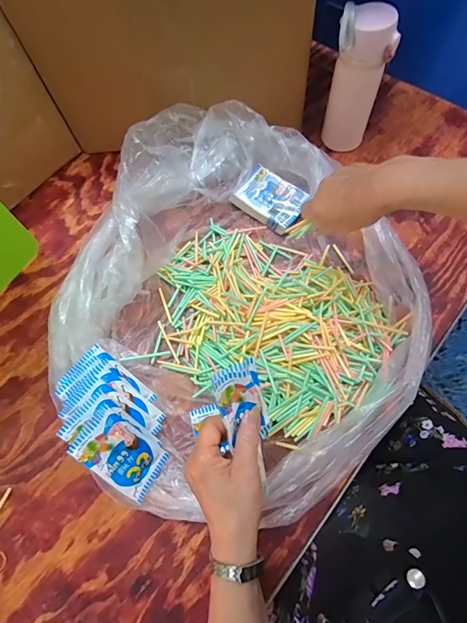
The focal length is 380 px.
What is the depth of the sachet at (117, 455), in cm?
43.7
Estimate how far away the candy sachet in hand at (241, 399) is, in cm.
35.5
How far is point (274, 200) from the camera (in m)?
0.572
